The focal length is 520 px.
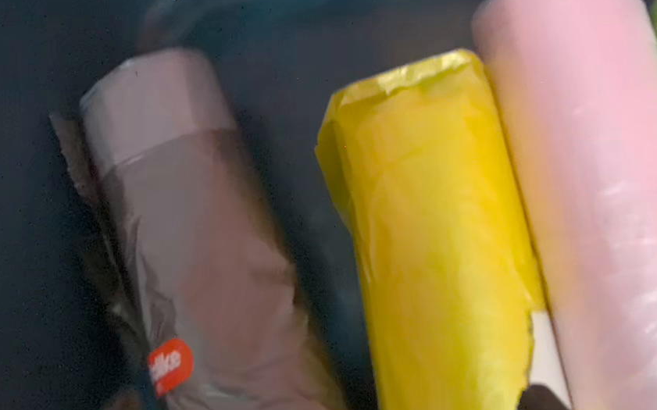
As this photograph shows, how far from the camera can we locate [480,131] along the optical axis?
13.7 cm

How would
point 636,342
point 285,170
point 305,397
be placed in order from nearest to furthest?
point 636,342
point 305,397
point 285,170

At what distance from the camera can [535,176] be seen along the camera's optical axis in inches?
5.52

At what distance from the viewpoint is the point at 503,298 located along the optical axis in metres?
0.135

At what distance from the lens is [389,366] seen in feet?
0.482

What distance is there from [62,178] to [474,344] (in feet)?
0.406

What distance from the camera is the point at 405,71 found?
13.9 cm

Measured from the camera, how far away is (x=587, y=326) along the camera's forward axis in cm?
13.4

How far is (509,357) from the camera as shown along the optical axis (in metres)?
0.133

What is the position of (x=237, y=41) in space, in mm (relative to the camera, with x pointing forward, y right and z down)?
(199, -36, -60)

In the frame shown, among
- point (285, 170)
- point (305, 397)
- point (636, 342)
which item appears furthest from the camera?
point (285, 170)

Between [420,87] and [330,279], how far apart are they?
74 millimetres

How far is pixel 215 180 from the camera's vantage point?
158 millimetres

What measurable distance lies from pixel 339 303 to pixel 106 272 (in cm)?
7.5

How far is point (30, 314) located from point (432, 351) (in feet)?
0.339

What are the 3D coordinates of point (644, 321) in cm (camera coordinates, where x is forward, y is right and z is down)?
(12.7, 7.3, 2.4)

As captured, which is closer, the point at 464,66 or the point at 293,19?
the point at 464,66

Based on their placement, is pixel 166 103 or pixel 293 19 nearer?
pixel 166 103

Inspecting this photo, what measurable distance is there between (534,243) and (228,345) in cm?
8.7

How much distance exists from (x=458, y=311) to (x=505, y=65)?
64 mm

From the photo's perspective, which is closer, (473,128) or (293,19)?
(473,128)

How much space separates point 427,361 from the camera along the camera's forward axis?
140 millimetres

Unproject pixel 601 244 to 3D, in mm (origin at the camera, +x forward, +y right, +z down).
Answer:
(132, 67, 8)
